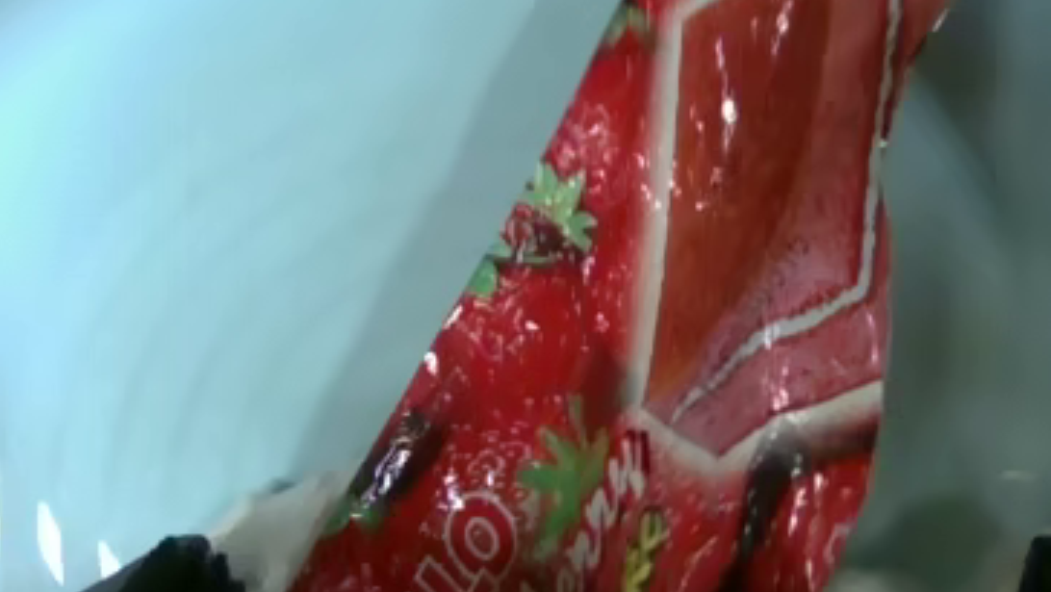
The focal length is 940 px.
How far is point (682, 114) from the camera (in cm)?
8.8
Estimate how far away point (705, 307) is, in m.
0.086
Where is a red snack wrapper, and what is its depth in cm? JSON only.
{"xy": [610, 480], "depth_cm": 8.4}
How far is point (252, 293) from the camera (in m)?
0.114
